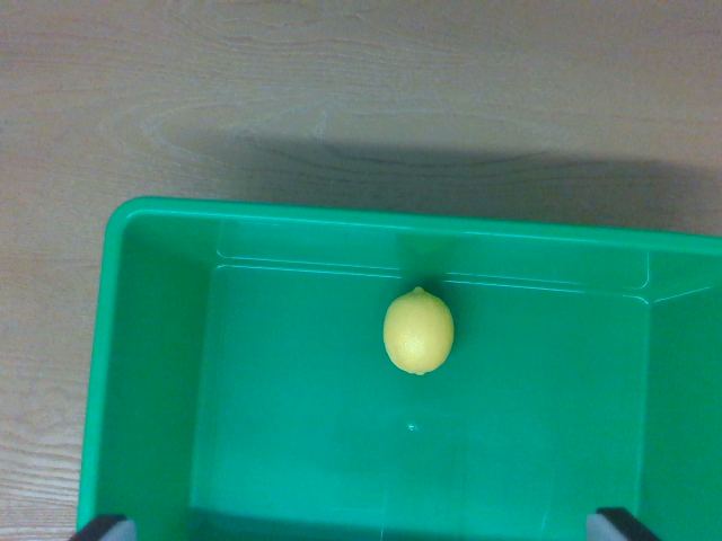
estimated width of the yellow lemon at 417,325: 5 centimetres.
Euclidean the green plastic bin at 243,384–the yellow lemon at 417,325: 16 centimetres.
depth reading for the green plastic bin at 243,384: 55 centimetres.
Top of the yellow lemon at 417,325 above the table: 6 centimetres.
